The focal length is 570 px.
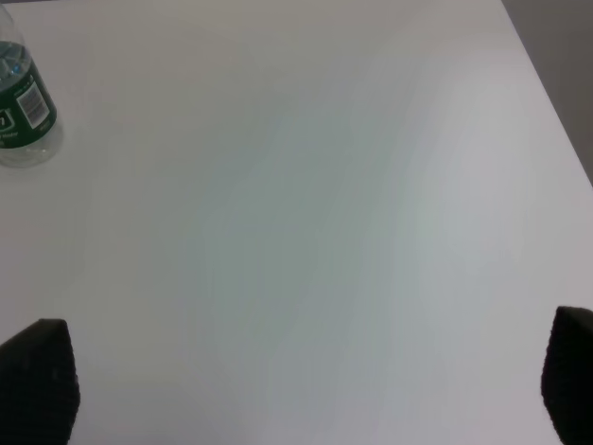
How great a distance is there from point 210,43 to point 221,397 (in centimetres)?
34.5

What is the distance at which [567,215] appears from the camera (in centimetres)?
42.8

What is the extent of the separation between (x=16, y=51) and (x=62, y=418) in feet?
1.070

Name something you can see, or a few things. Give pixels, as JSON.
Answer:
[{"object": "clear plastic bottle", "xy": [19, 100]}]

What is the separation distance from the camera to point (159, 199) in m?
0.432

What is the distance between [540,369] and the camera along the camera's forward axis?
0.355 meters

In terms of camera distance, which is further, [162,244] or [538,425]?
[162,244]

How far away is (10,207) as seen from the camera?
0.427 meters

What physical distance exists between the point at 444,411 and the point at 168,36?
1.364 feet

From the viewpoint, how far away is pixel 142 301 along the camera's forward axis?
38.0 cm

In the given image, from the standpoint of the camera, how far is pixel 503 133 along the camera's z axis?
0.479 meters

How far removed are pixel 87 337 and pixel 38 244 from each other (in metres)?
0.087

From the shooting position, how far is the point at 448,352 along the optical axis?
1.184ft

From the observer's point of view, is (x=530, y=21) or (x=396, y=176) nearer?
(x=396, y=176)

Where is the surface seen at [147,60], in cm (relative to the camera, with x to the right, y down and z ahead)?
(-13.8, -15.0, 53.0)

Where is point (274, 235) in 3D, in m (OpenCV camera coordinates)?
(-0.016, 0.009, 0.413)

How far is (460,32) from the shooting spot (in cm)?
56.0
